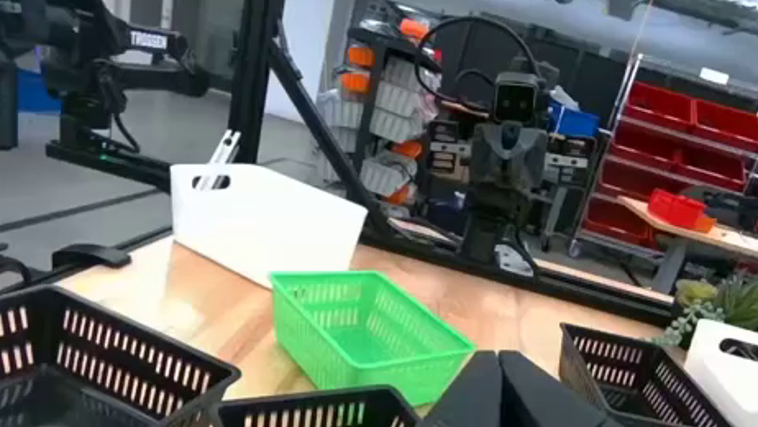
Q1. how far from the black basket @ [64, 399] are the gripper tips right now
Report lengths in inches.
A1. Distance is 12.5 in.

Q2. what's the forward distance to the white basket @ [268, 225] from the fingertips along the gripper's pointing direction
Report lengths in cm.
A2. 39.8 cm or so.

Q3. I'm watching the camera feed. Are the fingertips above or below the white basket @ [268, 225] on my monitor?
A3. In the picture, the fingertips are below the white basket @ [268, 225].

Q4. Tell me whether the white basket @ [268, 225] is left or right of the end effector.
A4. I'd say left.

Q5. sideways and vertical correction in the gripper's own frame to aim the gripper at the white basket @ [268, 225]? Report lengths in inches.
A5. Move 7.0 in to the left and 2.9 in down.

